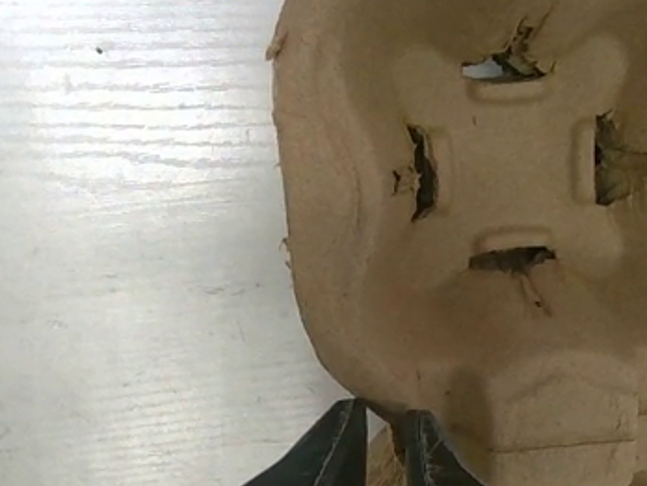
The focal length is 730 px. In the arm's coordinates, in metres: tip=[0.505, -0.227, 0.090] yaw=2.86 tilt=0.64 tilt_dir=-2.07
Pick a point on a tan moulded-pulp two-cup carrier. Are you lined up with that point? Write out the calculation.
Tan moulded-pulp two-cup carrier: at (551, 86)
Going straight down, the gripper lands at: (384, 422)
Error right in the picture ~ 0.042 m
Error up in the picture ~ 0.067 m
Picture right, in the arm's axes = (cos(yaw), sin(yaw)) = (cos(2.86), sin(2.86)) = (-0.961, 0.278)
Picture up, in the arm's axes = (-sin(yaw), cos(yaw)) = (-0.278, -0.961)
Move = error right * picture right + error up * picture up = 0.042 * (-0.961, 0.278) + 0.067 * (-0.278, -0.961) = (-0.059, -0.053) m
New position = tip + move = (0.505, -0.227) + (-0.059, -0.053) = (0.446, -0.280) m
Distance to move = sqrt((-0.059)**2 + (-0.053)**2) = 0.079 m
Lined up (within 0.02 m)? 0.079 >= 0.02, so no
